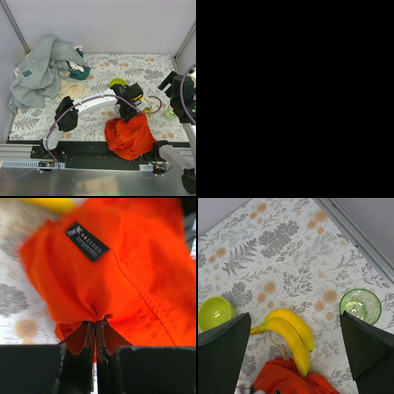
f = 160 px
If I drew a straight line from point [38, 306] to point [109, 342], how long would it be (cm)? Tell me briefly. Answer: Approximately 22.4 centimetres.
If I drew a straight line from point [68, 321] to point [191, 222], how long would it be (cm)? Tell me briefly. Answer: Approximately 30.2 centimetres.
If I drew a straight line from point [65, 206] to point [184, 206], how long would it be (cm)? Tell me briefly. Answer: Approximately 17.5 centimetres.
I need to know which of point [38, 306] and point [68, 321] is farther from the camera. Tell me briefly. Answer: I'd go with point [38, 306].
Identify whichever of point [65, 206] and point [109, 342] lies farther from the camera. Tell me briefly. Answer: Point [65, 206] is the farther one.
Is point [147, 247] more than 13 centimetres from where the picture was taken? Answer: yes
Please tell me the depth of point [184, 206] as seen from the camera. I need it in cm. Tell me briefly. Answer: Its depth is about 23.8 centimetres.
quick q: point [191, 222] under 23 centimetres from the cam? Answer: no
